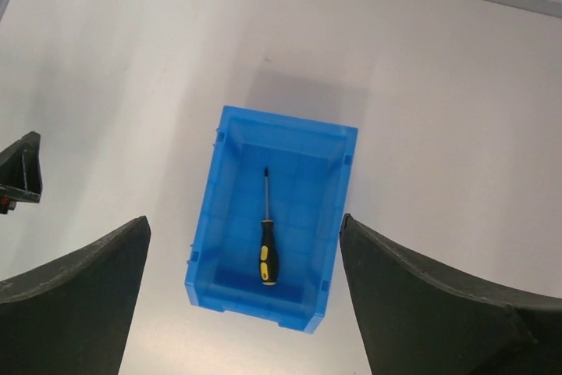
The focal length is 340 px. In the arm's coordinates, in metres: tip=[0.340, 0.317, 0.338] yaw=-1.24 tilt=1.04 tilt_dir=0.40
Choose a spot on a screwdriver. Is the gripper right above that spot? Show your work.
Screwdriver: pixel (268, 245)
Where the gripper would land: (271, 232)
Gap right in the picture ~ -0.005 m
Gap up in the picture ~ -0.018 m
Picture right, in the arm's axes = (cos(yaw), sin(yaw)) = (cos(-1.24), sin(-1.24)) = (0.325, -0.946)
Picture up, in the arm's axes = (-sin(yaw), cos(yaw)) = (0.946, 0.325)
Move = gap right * picture right + gap up * picture up = -0.005 * (0.325, -0.946) + (-0.018) * (0.946, 0.325) = (-0.019, -0.001) m
Goal = tip + move = (0.340, 0.317) + (-0.019, -0.001) = (0.321, 0.316) m
Length of the move = sqrt((-0.019)**2 + (-0.001)**2) = 0.019 m
Lined up (within 0.02 m)? 0.019 < 0.02, so yes
